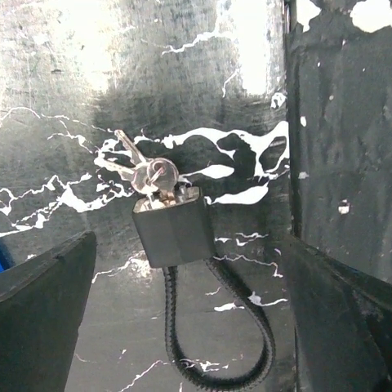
Tell me the sideways offset of the black lock at x=173, y=233 relative to the end effector. [mm] Leave out the unit. Use signs: + is right.
-6

How far does the TCP still need to travel forward to reach the level of the black lock at x=173, y=233? [mm] Leave out the unit.
14

